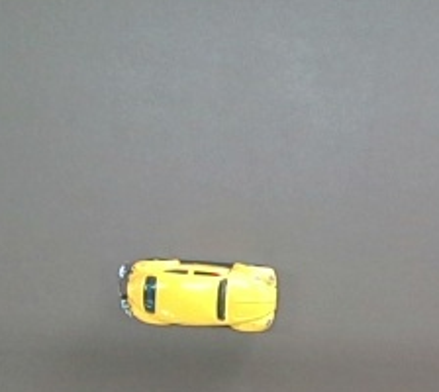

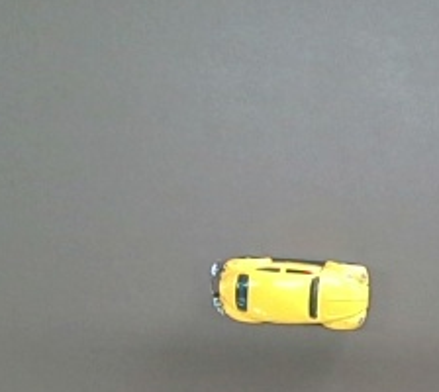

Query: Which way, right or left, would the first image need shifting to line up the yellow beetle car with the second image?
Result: right
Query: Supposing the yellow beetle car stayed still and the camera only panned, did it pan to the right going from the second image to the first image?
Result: yes
